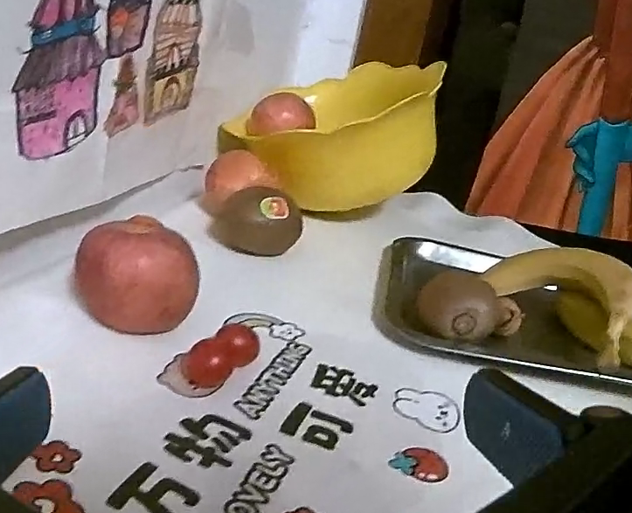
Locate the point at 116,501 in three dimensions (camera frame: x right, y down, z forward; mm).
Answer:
(-79, 101, 242)

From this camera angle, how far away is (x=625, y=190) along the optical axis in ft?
3.736

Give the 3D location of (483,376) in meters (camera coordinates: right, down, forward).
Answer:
(0.037, 0.026, 0.136)

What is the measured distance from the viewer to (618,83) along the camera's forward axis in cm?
103.8

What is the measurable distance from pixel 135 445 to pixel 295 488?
7.5 cm

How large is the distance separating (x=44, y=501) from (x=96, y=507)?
0.070ft

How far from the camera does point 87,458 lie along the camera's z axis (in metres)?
0.259

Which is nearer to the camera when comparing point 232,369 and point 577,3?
point 232,369

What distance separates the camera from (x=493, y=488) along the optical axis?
0.308 meters

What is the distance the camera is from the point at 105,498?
0.792ft

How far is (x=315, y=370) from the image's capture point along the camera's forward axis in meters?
0.376

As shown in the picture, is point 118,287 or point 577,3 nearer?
point 118,287

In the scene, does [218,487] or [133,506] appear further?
[218,487]

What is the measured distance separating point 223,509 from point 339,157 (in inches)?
14.23

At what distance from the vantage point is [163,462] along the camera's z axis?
0.272m

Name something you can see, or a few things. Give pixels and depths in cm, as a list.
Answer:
- white table mat [322,441]: 31.6 cm

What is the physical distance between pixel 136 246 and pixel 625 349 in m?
0.356

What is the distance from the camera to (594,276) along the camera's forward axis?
469 mm
